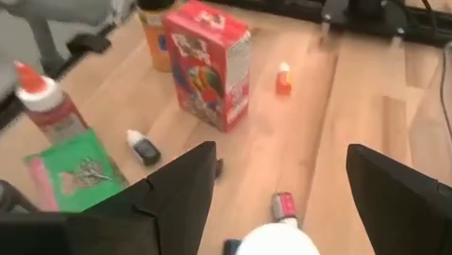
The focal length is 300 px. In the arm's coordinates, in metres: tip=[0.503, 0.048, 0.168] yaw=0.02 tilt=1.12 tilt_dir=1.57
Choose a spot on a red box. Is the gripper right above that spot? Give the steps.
Red box: at (212, 63)
Going straight down, the gripper lands at: (274, 231)
Error right in the picture ≈ -0.051 m
Error up in the picture ≈ 0.153 m
Picture right, in the arm's axes = (cos(yaw), sin(yaw)) = (cos(0.02), sin(0.02)) = (1.000, 0.020)
Picture up, in the arm's axes = (-sin(yaw), cos(yaw)) = (-0.020, 1.000)
Move = error right × picture right + error up × picture up = -0.051 × (1.000, 0.020) + 0.153 × (-0.020, 1.000) = (-0.054, 0.152) m
Target = tip + move = (0.503, 0.048) + (-0.054, 0.152) = (0.449, 0.200) m
Distance to move = √((-0.054)² + 0.152²) = 0.161 m
Lined up (within 0.02 m)? 0.161 ≥ 0.02, so no
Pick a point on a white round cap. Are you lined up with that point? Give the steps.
White round cap: at (280, 247)
Going straight down, the gripper lands at: (274, 231)
Error right in the picture ≈ 0.004 m
Error up in the picture ≈ -0.009 m
Picture right, in the arm's axes = (cos(yaw), sin(yaw)) = (cos(0.02), sin(0.02)) = (1.000, 0.020)
Picture up, in the arm's axes = (-sin(yaw), cos(yaw)) = (-0.020, 1.000)
Move = error right × picture right + error up × picture up = 0.004 × (1.000, 0.020) + (-0.009) × (-0.020, 1.000) = (0.004, -0.009) m
Target = tip + move = (0.503, 0.048) + (0.004, -0.009) = (0.507, 0.039) m
Distance to move = √(0.004² + (-0.009)²) = 0.010 m
Lined up (within 0.02 m)? 0.010 < 0.02, so yes
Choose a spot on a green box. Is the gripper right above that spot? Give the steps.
Green box: at (70, 169)
Going straight down, the gripper lands at: (274, 231)
Error right in the picture ≈ -0.112 m
Error up in the picture ≈ 0.024 m
Picture right, in the arm's axes = (cos(yaw), sin(yaw)) = (cos(0.02), sin(0.02)) = (1.000, 0.020)
Picture up, in the arm's axes = (-sin(yaw), cos(yaw)) = (-0.020, 1.000)
Move = error right × picture right + error up × picture up = -0.112 × (1.000, 0.020) + 0.024 × (-0.020, 1.000) = (-0.112, 0.022) m
Target = tip + move = (0.503, 0.048) + (-0.112, 0.022) = (0.391, 0.070) m
Distance to move = √((-0.112)² + 0.022²) = 0.114 m
Lined up (within 0.02 m)? 0.114 ≥ 0.02, so no
